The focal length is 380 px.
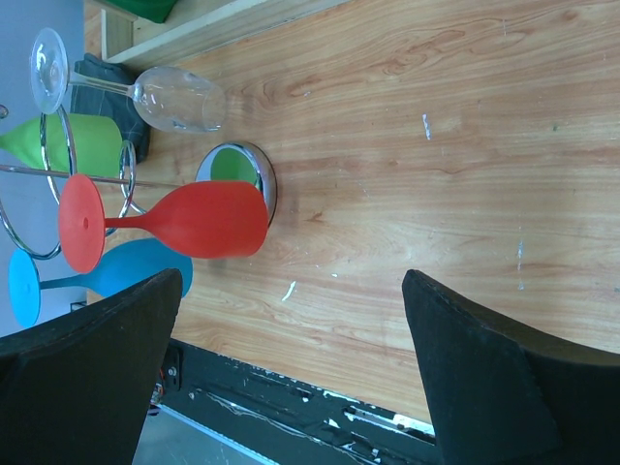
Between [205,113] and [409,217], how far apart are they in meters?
0.255

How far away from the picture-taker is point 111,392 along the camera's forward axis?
97 millimetres

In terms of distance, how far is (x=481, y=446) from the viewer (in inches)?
3.35

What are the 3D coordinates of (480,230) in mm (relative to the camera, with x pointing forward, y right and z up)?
(343, 159, 0)

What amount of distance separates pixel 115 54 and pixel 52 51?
384 millimetres

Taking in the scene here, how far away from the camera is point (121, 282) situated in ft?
1.344

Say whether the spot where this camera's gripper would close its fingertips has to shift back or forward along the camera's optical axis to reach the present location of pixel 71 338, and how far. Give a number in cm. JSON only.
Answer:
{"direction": "back", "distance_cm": 6.8}

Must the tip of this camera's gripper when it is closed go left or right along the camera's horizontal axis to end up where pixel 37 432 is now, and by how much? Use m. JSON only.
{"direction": "left", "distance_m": 0.045}

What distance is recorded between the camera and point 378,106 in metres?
0.399

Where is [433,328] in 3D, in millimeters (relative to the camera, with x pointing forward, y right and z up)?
(116, 39, -30)

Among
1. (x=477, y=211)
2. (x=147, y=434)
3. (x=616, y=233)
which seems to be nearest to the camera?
(x=616, y=233)

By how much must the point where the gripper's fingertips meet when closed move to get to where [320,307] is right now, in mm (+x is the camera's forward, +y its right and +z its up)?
(299, 22, -72)

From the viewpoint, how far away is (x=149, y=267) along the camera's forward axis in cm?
42.9

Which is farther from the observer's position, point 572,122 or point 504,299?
point 504,299

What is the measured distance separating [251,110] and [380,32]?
19.5cm

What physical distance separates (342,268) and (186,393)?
0.361 m

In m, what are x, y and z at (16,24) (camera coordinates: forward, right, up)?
(0.743, -0.577, 0.408)

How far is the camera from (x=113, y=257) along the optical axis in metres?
0.417

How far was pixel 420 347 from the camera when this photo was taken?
0.128 m

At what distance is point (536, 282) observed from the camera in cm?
31.8

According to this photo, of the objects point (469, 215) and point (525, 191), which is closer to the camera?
point (525, 191)

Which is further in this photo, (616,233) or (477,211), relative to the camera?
(477,211)

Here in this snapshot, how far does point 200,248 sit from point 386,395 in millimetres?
249

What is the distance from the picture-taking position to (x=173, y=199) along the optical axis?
1.108 feet

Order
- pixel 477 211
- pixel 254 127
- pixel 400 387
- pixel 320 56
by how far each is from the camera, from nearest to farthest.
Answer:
pixel 477 211 < pixel 400 387 < pixel 320 56 < pixel 254 127

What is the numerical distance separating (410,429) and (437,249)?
0.189 m

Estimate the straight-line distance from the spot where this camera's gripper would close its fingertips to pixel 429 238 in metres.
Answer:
0.255
